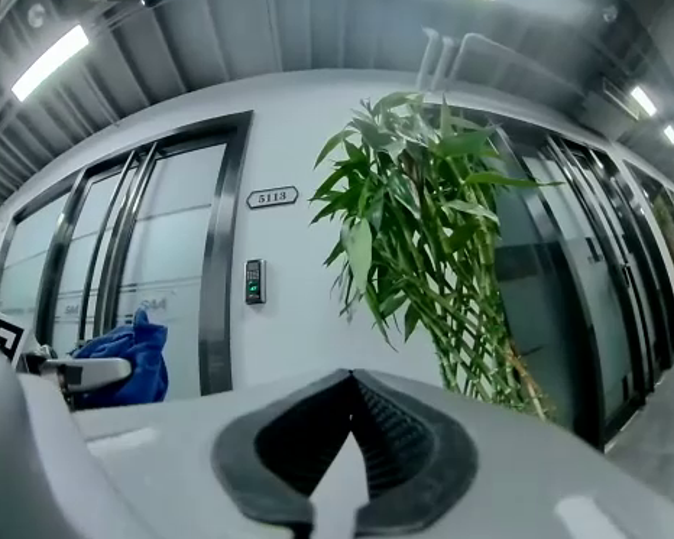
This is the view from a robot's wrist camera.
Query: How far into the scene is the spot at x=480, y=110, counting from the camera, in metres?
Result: 1.31
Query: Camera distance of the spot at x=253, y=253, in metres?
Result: 0.95
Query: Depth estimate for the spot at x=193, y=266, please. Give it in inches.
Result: 39
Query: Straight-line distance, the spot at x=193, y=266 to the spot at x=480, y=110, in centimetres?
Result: 231
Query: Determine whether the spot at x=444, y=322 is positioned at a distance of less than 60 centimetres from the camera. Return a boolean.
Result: True
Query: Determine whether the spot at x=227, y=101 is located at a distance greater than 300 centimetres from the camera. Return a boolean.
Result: False
